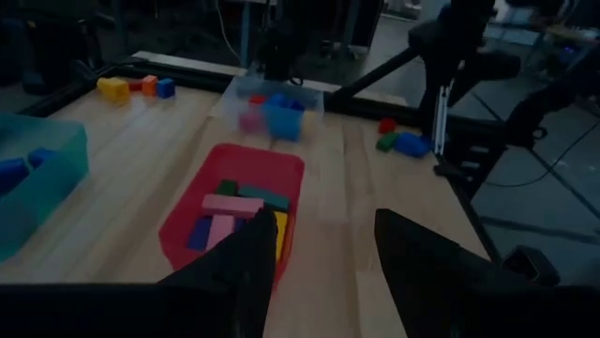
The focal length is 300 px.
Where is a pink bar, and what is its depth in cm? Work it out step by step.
Position in the image: (238, 207)
Edge pixels: (202, 204), (258, 209)
Size in the image = √((258 - 202)² + (209 - 204)²) = 56 px
True size ≈ 7.0 cm
Distance from the camera = focal length · true size / size in the image = 300 · 7.0 / 56 = 37.5 cm
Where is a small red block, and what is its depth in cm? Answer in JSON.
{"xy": [388, 122], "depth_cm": 67.1}
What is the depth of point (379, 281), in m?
0.36
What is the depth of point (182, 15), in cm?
358.0
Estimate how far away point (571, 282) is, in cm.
158.5
